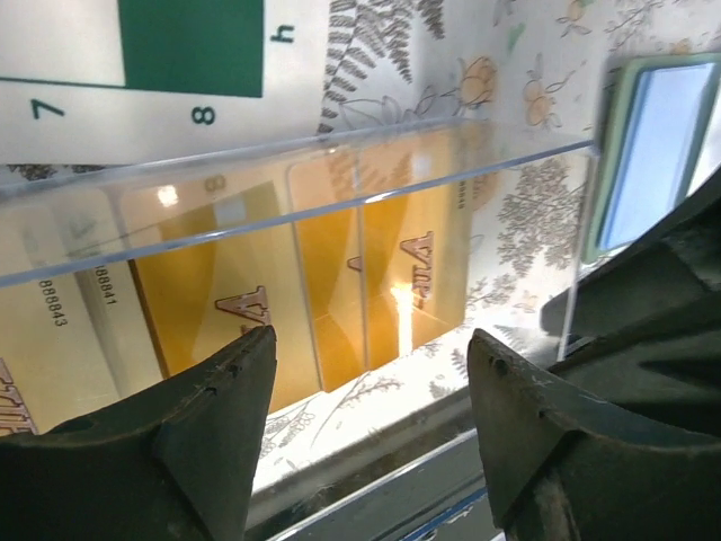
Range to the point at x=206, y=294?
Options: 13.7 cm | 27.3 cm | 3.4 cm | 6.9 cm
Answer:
13.7 cm
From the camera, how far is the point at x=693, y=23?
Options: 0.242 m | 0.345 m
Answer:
0.242 m
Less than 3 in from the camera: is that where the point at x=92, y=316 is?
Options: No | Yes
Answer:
No
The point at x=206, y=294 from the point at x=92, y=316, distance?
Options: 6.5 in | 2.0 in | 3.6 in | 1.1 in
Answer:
1.1 in
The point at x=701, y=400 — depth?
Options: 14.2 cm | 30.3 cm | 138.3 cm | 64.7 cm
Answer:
14.2 cm
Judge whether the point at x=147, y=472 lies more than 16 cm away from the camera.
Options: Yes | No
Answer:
No
